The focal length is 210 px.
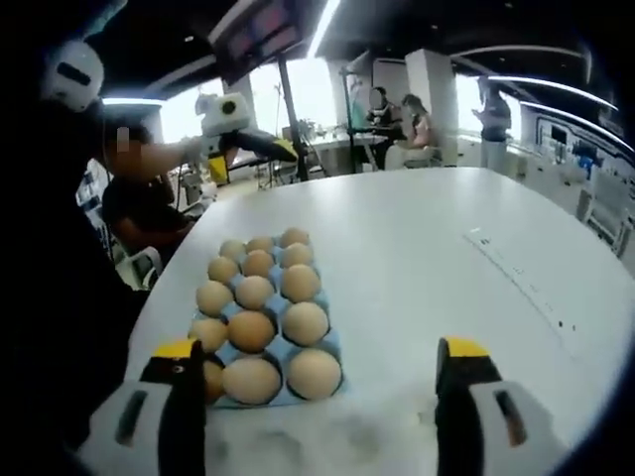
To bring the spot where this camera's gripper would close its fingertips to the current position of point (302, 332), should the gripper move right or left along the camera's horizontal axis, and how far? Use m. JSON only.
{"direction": "left", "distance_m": 0.025}

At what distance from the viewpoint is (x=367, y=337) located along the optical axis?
179mm

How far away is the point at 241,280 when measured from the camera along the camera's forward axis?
0.20 meters

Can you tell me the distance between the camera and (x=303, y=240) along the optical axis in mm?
270

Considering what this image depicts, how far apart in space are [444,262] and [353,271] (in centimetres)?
12.8

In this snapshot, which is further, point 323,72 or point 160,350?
point 323,72

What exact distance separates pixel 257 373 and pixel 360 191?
0.48 metres

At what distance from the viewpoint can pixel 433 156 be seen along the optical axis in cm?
181.8

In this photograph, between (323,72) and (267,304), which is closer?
(267,304)

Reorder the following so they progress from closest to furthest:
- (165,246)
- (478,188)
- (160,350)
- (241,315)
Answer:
(160,350)
(241,315)
(478,188)
(165,246)

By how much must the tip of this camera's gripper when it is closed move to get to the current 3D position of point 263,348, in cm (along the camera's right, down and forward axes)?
(-5.7, 2.9, 2.3)

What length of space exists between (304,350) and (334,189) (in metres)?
0.47

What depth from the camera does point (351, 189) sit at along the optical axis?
536 millimetres

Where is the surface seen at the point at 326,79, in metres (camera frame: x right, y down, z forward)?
(0.120, -2.909, 2.832)

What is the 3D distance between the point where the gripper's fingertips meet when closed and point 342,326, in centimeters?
7.3

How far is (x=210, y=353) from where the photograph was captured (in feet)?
0.47

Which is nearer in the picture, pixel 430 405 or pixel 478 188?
pixel 430 405

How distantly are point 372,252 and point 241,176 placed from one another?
14.209 ft

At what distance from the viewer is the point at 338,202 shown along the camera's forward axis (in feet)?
1.54

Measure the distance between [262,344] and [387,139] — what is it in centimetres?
223.2

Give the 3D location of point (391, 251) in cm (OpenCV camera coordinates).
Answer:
(10.3, 0.9, 28.9)

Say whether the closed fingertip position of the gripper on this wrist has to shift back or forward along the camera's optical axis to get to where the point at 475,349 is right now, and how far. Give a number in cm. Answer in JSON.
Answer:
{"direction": "back", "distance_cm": 5.8}

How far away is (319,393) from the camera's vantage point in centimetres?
11.3

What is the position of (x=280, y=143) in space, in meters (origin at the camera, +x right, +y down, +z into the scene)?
(-0.056, -0.143, 0.265)

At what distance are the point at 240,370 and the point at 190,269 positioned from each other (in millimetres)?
261

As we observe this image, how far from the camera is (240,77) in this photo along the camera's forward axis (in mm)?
653

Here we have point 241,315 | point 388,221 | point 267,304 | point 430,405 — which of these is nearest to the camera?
point 430,405
